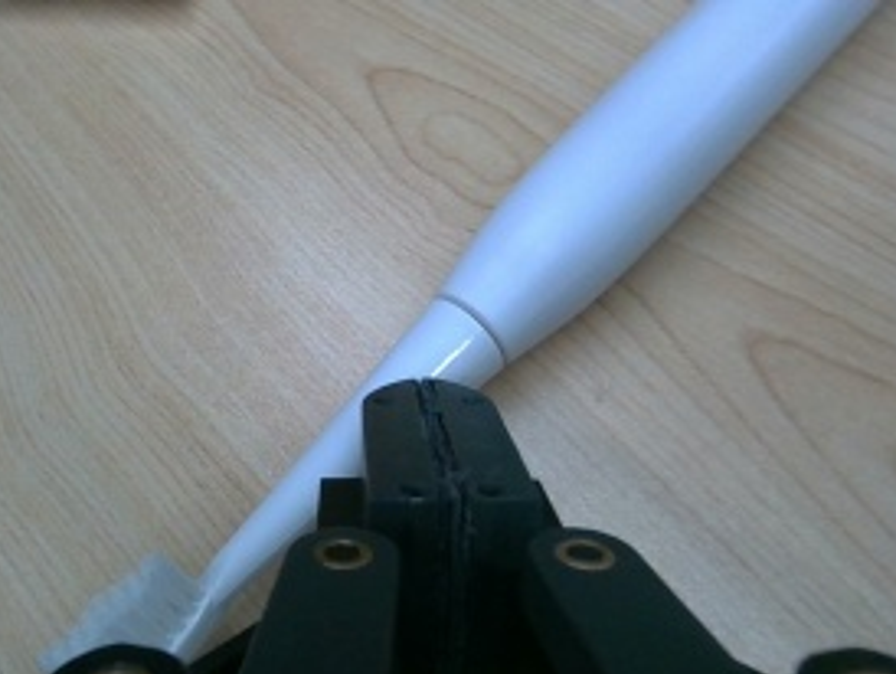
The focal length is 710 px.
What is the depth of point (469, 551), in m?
0.07
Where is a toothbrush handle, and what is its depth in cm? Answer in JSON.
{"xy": [609, 188], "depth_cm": 11.9}
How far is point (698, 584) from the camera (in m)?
0.11
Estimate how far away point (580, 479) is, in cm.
11.6
